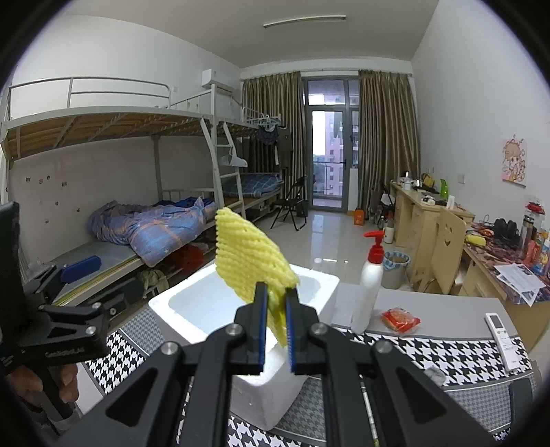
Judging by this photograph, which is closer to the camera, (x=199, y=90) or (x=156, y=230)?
(x=156, y=230)

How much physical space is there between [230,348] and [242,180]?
349.5 centimetres

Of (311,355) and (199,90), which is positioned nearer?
(311,355)

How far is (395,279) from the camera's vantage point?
4.748 ft

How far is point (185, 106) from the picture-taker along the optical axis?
2275 millimetres

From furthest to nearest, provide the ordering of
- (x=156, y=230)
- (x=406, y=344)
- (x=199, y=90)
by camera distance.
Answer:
(x=199, y=90) > (x=156, y=230) > (x=406, y=344)

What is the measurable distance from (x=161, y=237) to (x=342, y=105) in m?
3.45

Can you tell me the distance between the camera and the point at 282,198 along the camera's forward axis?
134.65 inches

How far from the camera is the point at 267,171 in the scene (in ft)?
12.12

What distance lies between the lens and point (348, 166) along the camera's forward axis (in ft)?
10.92

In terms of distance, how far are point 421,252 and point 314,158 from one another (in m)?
2.66

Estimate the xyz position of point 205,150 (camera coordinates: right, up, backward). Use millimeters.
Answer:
(-1062, 1261, -2879)

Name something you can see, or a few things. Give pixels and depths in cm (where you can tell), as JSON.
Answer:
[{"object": "white remote", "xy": [502, 335]}, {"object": "foam box", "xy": [193, 303], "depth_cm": 23.8}, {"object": "yellow foam net sleeve", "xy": [251, 258]}, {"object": "red packet", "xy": [400, 320], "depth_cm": 31.7}]

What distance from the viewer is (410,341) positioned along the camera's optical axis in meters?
0.29

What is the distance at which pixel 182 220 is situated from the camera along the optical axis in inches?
54.48

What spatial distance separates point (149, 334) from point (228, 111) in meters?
3.76

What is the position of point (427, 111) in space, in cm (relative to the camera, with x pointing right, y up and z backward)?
(215.3, 173.3, -200.9)

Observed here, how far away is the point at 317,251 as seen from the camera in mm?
2231
